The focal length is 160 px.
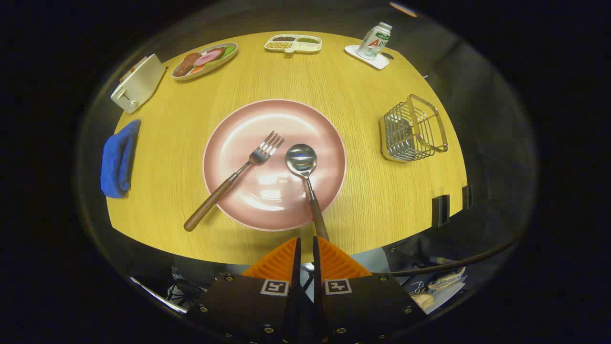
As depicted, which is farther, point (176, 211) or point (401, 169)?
point (401, 169)

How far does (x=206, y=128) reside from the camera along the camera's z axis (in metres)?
0.215

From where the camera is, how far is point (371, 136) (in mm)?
266

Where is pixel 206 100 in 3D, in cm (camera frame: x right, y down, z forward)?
(-19.8, -17.3, 21.8)

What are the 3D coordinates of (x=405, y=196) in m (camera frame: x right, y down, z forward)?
(0.189, 0.041, 0.264)

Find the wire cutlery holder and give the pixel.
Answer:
[414, 130]

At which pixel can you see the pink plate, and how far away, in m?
(329, 138), 0.229 m

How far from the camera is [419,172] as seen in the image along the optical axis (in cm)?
27.9

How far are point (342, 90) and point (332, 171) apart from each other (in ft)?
0.672

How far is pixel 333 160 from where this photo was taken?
230 mm

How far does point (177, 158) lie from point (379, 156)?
0.364m

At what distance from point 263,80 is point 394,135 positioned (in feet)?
0.913

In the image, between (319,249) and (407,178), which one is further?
(407,178)

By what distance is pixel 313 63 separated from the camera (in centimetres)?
27.0

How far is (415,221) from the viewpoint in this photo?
10.33 inches

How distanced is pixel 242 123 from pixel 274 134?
0.184 ft

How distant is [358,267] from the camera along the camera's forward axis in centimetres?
8.9

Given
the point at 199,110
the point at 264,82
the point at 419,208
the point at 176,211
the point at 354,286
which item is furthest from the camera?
the point at 419,208

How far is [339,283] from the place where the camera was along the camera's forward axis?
2.76 inches
